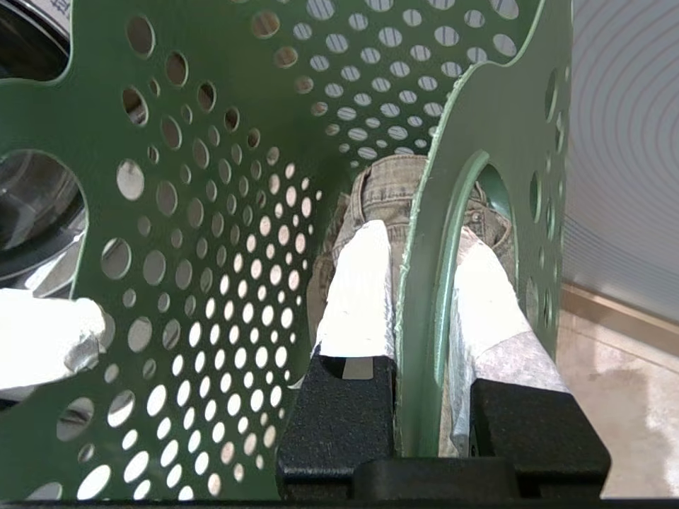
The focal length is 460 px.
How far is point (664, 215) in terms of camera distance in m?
0.498

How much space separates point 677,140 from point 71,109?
0.456 metres

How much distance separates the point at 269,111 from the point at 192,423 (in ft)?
0.621

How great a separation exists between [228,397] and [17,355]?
0.152m

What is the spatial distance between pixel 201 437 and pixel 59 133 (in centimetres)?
17.0

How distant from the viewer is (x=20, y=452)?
0.573 feet

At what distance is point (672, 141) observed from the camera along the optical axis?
0.387 metres

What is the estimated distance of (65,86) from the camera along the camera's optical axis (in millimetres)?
186

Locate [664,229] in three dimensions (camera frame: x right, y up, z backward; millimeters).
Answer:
(397, 31, -521)

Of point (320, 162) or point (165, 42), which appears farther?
point (320, 162)

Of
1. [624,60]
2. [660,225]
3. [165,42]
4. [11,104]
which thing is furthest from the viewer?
[660,225]

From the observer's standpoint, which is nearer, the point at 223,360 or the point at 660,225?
the point at 223,360

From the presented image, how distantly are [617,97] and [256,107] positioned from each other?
0.301 metres

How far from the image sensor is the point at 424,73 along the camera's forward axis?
27.1 centimetres

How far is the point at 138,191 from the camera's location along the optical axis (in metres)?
0.221

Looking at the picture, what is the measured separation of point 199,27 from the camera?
0.242 m

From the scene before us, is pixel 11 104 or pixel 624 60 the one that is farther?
pixel 624 60

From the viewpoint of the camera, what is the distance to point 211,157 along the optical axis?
0.868 feet

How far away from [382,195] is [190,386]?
182 mm

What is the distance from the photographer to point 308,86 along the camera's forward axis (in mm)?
292

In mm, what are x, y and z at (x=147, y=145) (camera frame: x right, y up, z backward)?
(-91, 52, -224)

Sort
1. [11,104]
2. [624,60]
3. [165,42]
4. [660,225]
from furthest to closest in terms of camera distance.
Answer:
1. [660,225]
2. [624,60]
3. [165,42]
4. [11,104]

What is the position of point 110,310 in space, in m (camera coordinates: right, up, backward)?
(-0.102, -0.025, -0.211)
